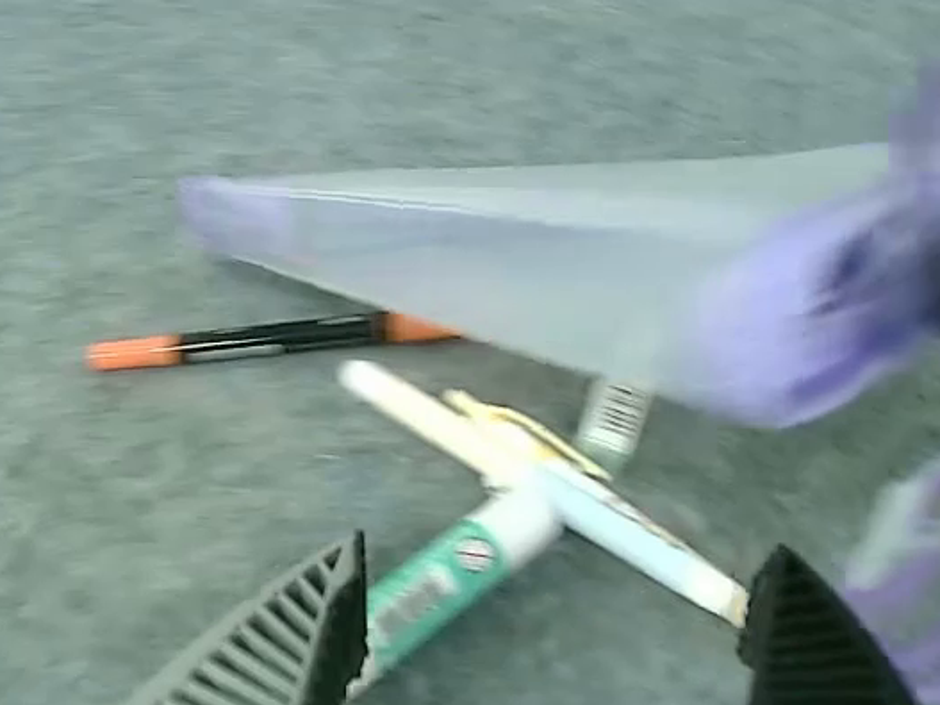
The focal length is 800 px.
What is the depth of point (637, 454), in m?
0.275
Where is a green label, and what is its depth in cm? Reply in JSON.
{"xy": [445, 579], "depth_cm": 22.5}
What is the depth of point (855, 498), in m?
0.274
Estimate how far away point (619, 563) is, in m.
0.252
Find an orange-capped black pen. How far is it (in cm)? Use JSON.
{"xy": [370, 329], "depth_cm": 28.3}
